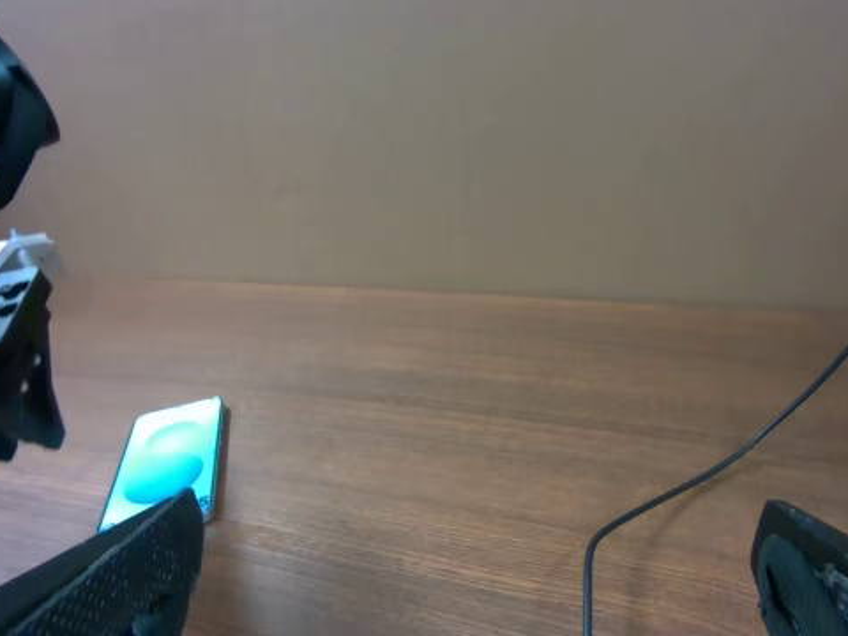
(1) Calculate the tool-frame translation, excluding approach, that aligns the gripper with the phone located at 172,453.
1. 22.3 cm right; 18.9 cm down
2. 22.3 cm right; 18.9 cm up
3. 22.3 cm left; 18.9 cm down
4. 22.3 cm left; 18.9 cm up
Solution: 3
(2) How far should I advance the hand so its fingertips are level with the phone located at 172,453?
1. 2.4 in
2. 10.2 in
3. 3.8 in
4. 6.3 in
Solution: 2
